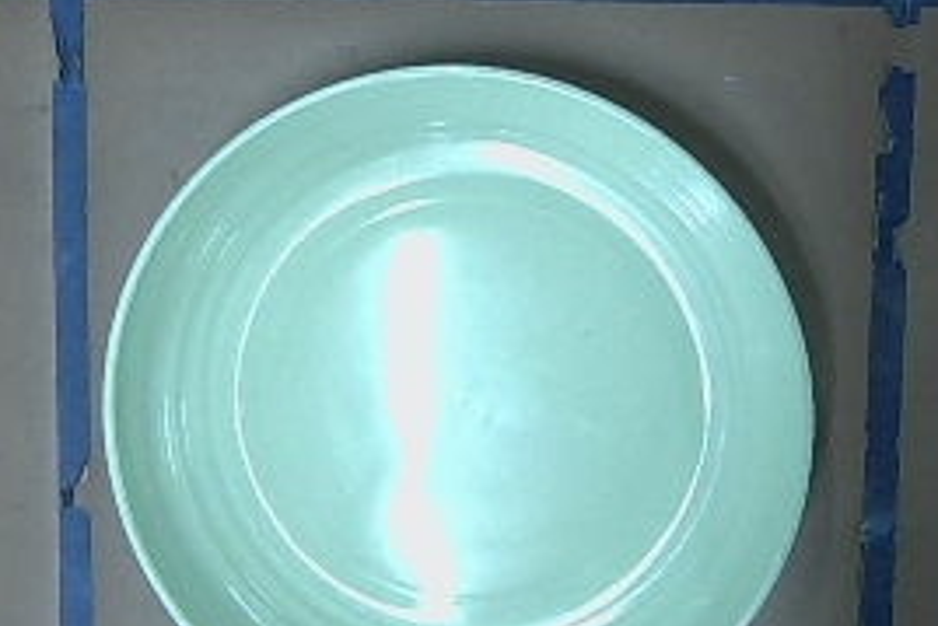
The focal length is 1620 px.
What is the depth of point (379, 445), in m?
0.486
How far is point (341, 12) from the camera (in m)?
0.473
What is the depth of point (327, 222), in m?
0.477
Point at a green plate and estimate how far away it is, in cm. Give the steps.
Position in the image: (456, 410)
Edge pixels: (114, 472), (808, 357)
Size in the image = sqrt((808 - 114)**2 + (472 - 357)**2) = 703 px
Actual size ~ 20.7 cm
Distance from the camera = focal length * actual size / size in the image = 1620 * 20.7 / 703 = 47.7 cm
